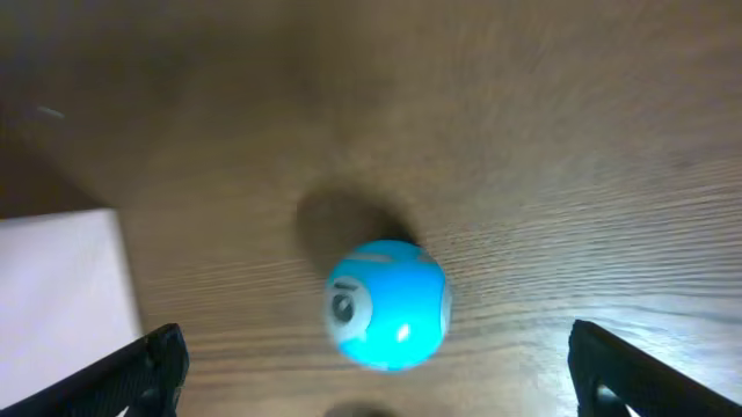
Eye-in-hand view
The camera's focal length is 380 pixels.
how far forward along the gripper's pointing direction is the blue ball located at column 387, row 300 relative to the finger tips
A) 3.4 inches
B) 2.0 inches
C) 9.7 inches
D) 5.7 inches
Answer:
B
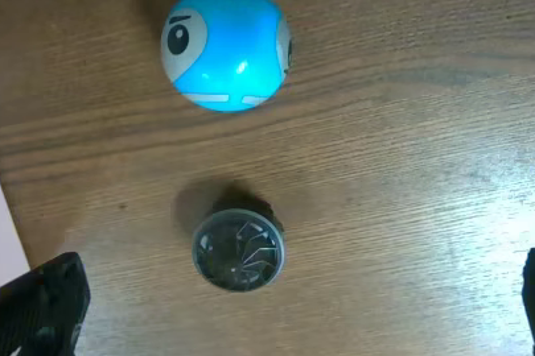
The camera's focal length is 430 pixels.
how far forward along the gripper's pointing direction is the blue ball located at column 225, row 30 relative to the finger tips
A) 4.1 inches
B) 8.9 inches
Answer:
A
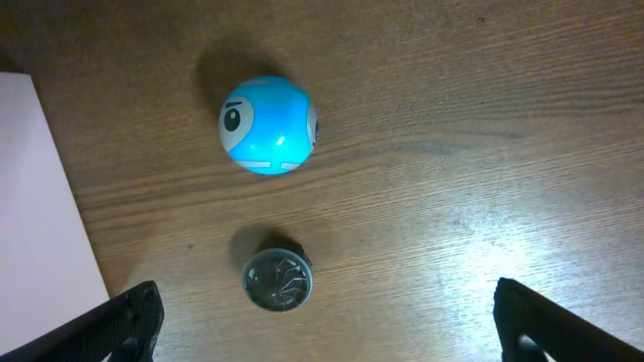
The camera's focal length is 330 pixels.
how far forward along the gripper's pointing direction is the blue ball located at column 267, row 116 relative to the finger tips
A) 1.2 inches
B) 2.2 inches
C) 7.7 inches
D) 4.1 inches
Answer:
D
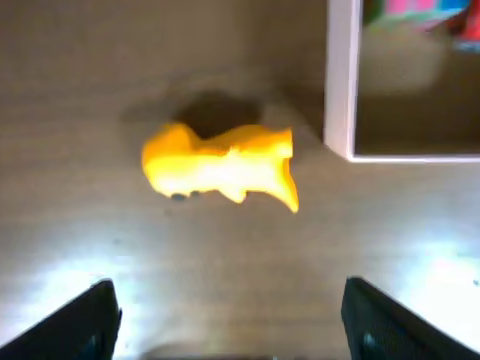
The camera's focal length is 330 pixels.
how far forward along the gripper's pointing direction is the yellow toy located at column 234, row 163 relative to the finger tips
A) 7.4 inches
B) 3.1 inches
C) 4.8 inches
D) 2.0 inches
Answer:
A
